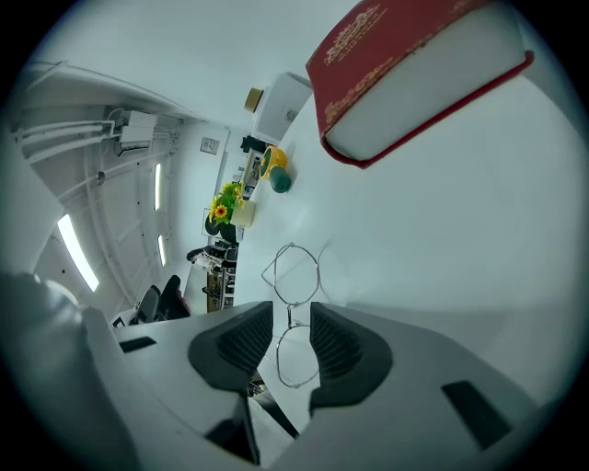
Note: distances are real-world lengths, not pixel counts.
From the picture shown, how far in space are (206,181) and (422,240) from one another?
5.639 m

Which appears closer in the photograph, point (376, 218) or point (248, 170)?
point (376, 218)

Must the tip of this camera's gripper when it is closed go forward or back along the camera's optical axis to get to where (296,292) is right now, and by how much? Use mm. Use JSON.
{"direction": "forward", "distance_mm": 60}

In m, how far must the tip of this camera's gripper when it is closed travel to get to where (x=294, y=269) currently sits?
0.075

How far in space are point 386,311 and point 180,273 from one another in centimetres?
671.4

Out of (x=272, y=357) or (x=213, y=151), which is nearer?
(x=272, y=357)

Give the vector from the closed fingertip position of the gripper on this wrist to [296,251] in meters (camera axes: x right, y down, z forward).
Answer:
(0.012, -0.030, 0.079)

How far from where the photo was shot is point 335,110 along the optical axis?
0.224ft

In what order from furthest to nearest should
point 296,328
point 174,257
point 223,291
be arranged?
point 174,257, point 223,291, point 296,328

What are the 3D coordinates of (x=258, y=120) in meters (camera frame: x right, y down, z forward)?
(-0.144, -0.471, 0.471)

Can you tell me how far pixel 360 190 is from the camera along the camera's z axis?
107 mm

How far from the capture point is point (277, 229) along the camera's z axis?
26.1 centimetres

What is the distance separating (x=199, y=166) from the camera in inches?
157.29

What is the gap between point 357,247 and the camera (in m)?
0.103

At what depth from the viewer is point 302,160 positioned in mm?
216

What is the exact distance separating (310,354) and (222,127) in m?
5.541

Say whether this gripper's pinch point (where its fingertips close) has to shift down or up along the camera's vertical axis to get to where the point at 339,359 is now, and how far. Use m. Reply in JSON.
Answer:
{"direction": "down", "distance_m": 0.024}

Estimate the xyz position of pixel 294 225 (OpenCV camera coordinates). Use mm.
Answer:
(2, -13, 202)

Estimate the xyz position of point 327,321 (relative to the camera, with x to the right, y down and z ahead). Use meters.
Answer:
(0.022, 0.057, 0.083)

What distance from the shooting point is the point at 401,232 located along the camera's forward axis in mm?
74

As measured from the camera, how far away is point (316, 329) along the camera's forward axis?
0.094 metres

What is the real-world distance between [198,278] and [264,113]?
5.695 meters

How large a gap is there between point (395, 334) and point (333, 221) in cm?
10.2

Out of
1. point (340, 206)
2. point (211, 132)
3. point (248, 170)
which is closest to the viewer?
point (340, 206)

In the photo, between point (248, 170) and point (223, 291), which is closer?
point (248, 170)

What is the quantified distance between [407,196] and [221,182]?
18.249ft

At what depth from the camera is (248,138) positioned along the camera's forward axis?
387.1cm
